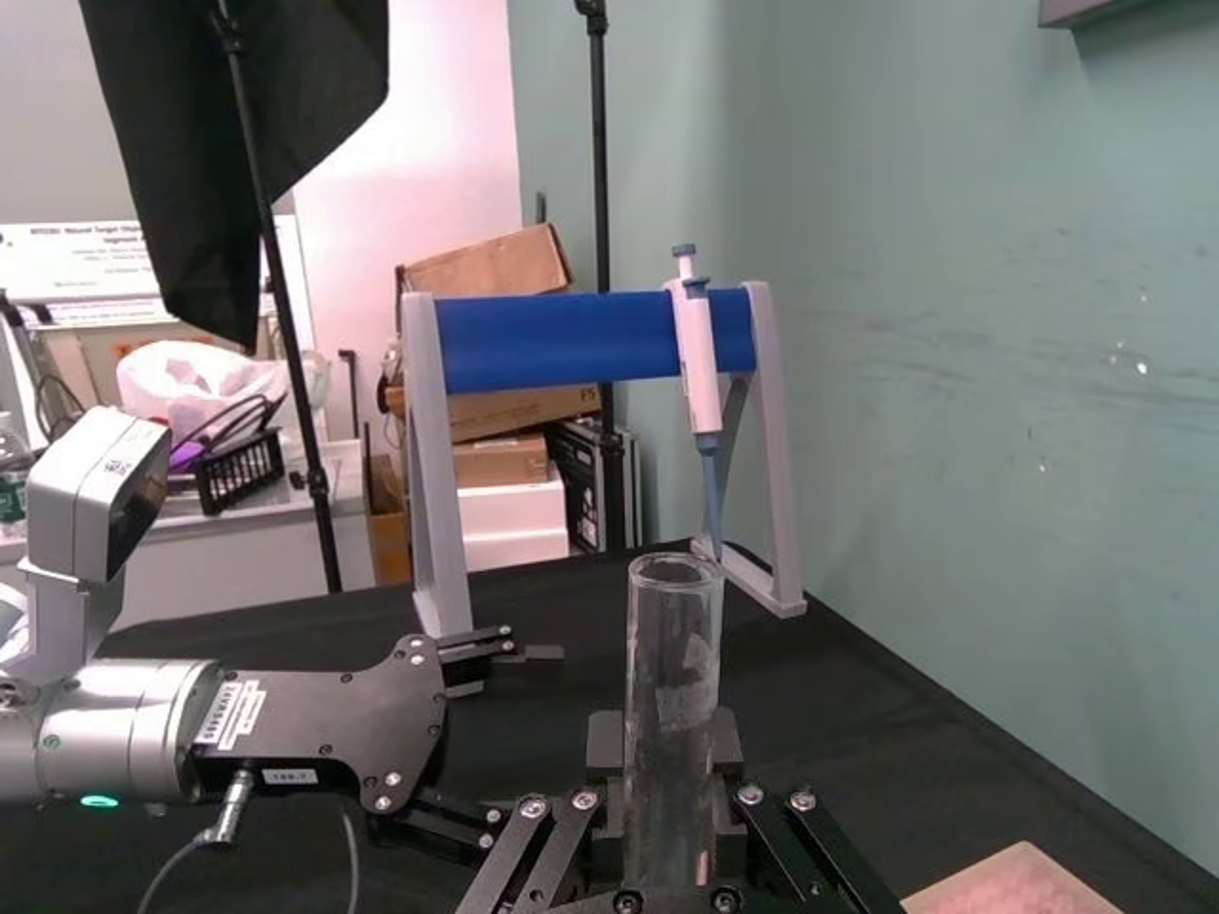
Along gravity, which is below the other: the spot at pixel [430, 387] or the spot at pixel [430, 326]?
The spot at pixel [430, 387] is lower.
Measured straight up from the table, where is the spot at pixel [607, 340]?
Its height is 23.3 cm.
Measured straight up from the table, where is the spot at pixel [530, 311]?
It's 25.9 cm up.
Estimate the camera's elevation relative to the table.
The camera is at 31.9 cm.
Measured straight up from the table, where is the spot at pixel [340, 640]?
Its height is 0.0 cm.
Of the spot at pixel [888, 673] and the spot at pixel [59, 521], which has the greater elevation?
The spot at pixel [59, 521] is higher.
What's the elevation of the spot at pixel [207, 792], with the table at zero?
It's 10.2 cm up.
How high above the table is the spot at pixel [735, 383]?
Its height is 18.2 cm.
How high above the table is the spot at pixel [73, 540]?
Its height is 23.5 cm.
